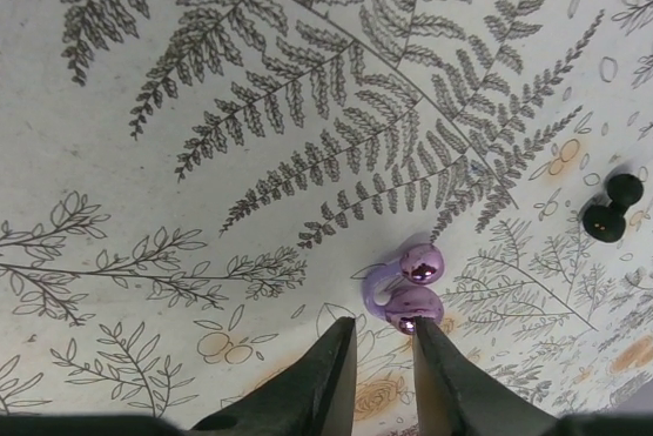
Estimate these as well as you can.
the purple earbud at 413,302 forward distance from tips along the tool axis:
11 millimetres.
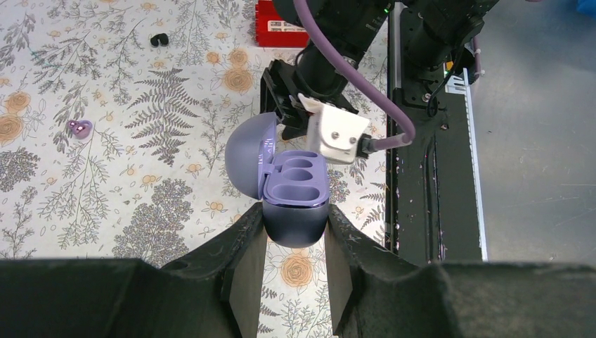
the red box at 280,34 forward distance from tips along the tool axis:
384 millimetres.
